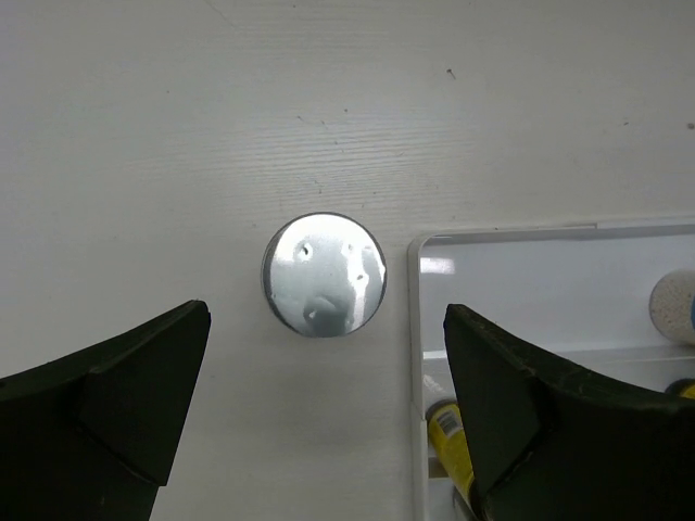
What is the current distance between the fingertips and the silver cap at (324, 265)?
It's 4.3 centimetres.
